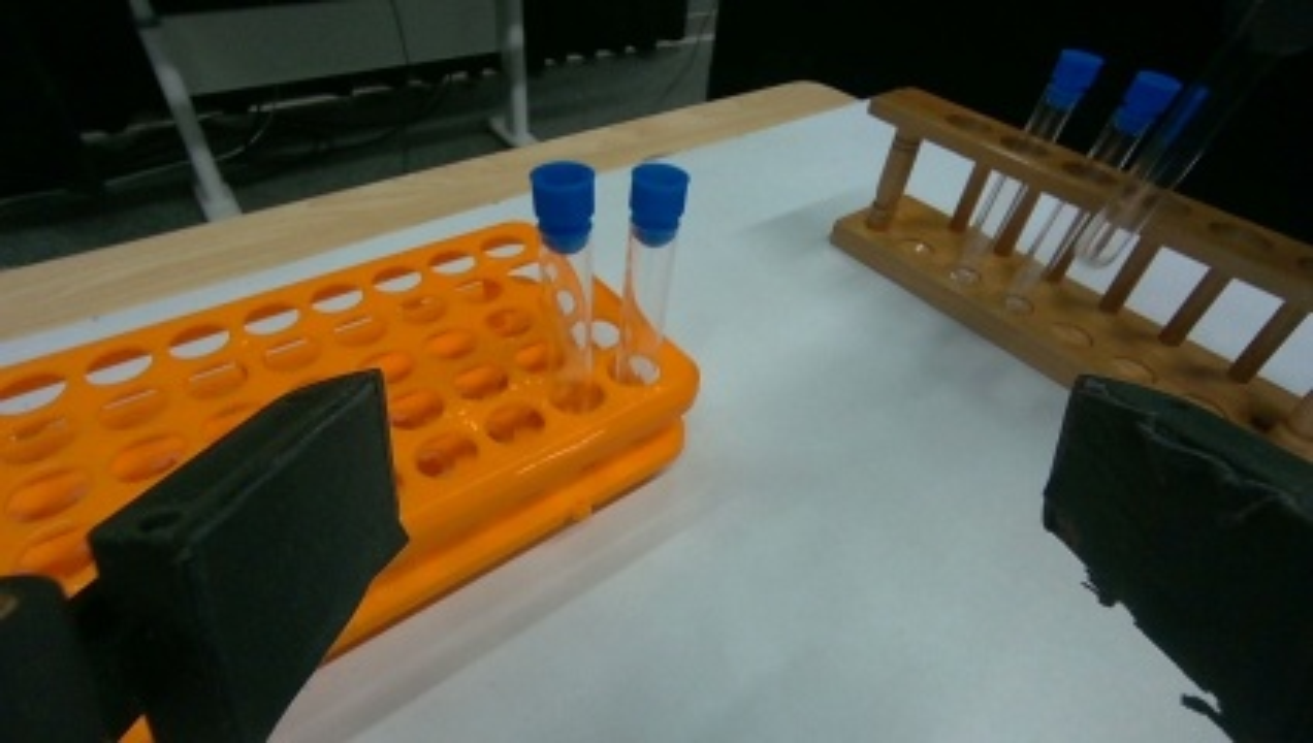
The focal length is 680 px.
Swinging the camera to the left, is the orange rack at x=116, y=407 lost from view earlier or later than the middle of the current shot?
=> Later
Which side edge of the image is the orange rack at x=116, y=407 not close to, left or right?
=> Right
